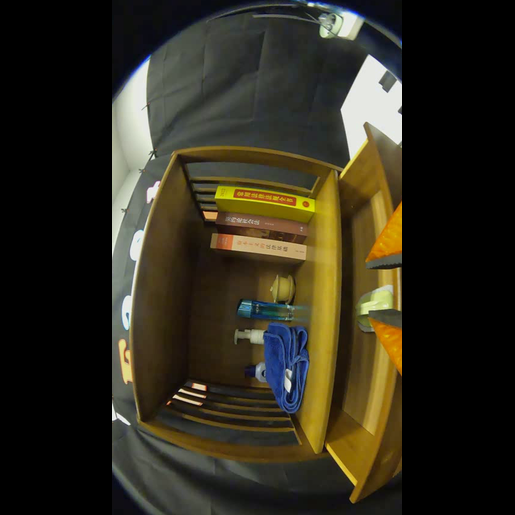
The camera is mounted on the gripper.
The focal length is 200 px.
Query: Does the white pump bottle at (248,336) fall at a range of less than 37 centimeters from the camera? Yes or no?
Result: no
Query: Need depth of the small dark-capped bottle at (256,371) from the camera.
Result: 55.9 centimeters
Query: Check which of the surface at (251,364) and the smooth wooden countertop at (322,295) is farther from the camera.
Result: the surface at (251,364)
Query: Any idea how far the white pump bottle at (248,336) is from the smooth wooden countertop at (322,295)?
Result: 35.9 centimeters
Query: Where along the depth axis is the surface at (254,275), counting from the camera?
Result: 69.9 centimeters
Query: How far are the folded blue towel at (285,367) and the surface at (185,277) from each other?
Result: 44.0 centimeters
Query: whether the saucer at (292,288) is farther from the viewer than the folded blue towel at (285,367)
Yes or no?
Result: yes
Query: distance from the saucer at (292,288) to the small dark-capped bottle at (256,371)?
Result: 30.1 centimeters
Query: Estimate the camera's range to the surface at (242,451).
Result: 22.0 centimeters
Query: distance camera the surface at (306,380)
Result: 34.5 centimeters
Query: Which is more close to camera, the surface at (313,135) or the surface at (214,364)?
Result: the surface at (214,364)
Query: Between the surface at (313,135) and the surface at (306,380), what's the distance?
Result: 156.0 centimeters
